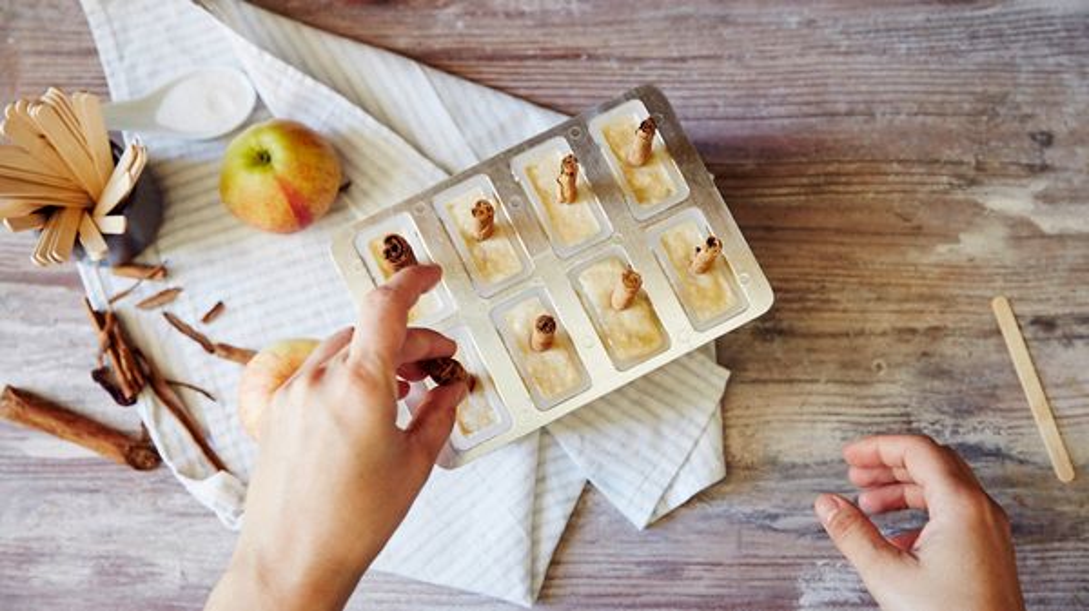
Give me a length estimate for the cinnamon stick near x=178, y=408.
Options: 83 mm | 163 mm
83 mm
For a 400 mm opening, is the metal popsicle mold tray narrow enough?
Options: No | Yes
Yes
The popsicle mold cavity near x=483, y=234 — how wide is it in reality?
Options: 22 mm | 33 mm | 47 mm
33 mm
